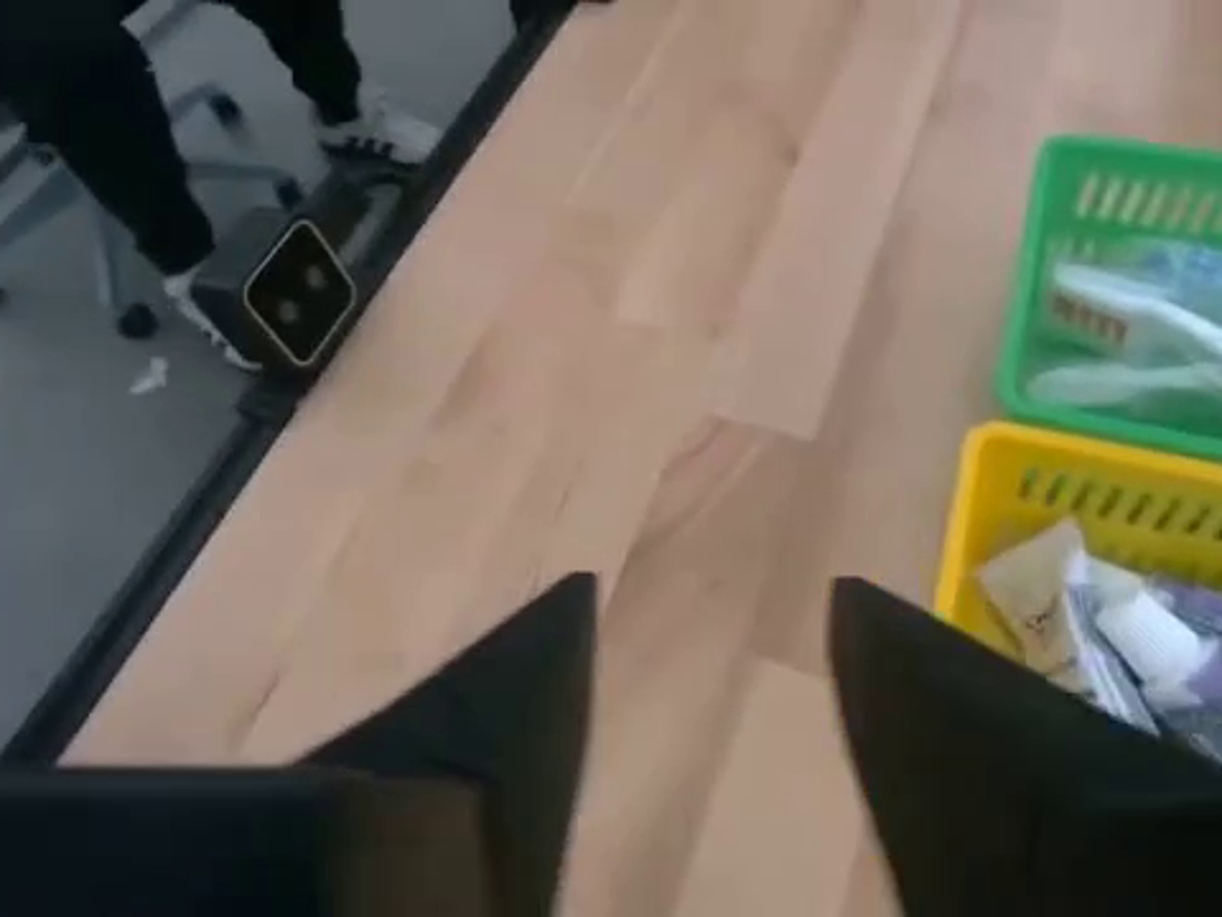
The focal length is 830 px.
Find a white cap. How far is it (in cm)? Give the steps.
Location: (1159, 648)
Opposite edges: (1125, 661), (1178, 617)
Size in the image = sqrt((1178 - 1125)^2 + (661 - 617)^2) = 69 px
Actual size ≈ 1.7 cm
Depth = focal length * actual size / size in the image = 830 * 1.7 / 69 = 20.4 cm
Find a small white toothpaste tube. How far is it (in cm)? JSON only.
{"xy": [1034, 576], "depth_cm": 22.7}
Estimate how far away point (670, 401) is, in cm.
30.3
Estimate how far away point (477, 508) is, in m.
0.290
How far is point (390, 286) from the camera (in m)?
0.351
